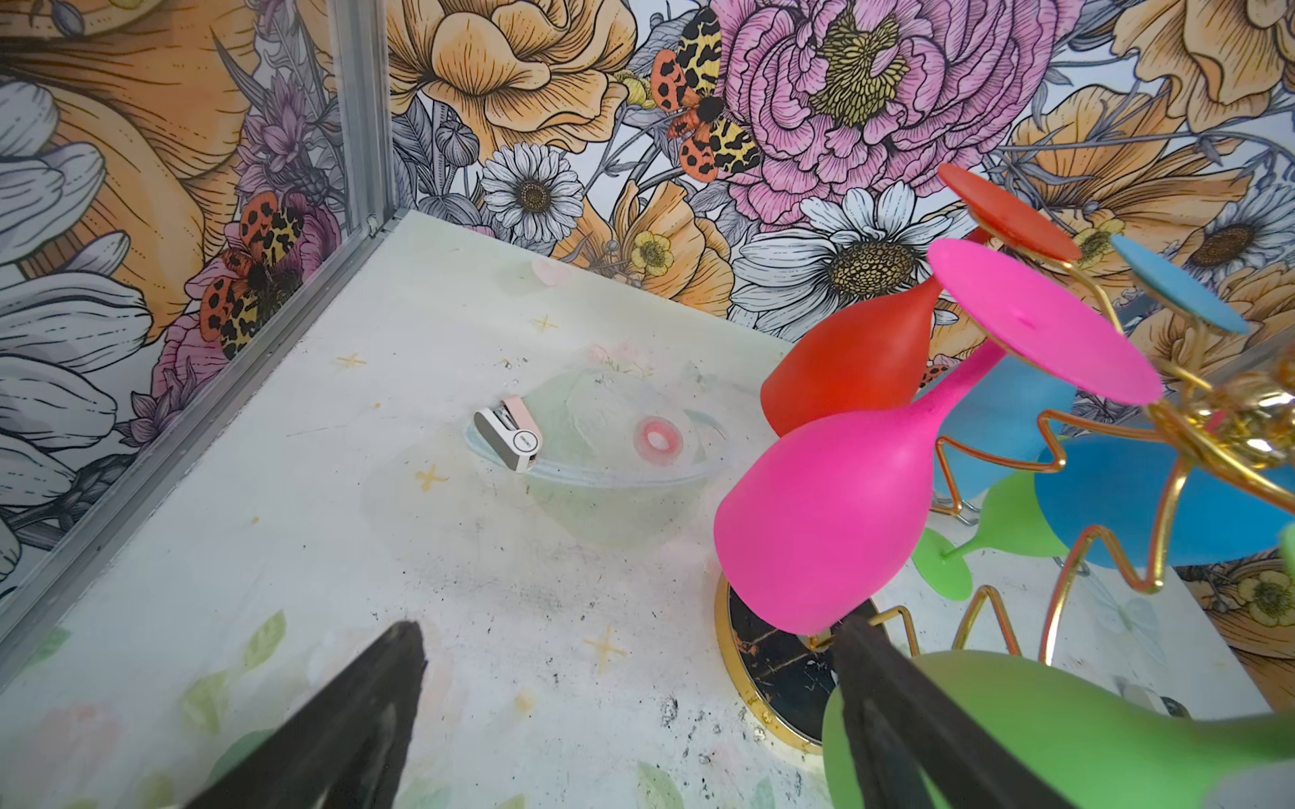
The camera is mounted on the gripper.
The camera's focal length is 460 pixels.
What's the small stapler's width? Measure in m. Round it. Approximately 0.04 meters.
How long is it, the small stapler? Measure in m. Round it. Approximately 0.06 meters.
the depth at the small stapler? Measure in m. Round it. Approximately 0.40 meters.
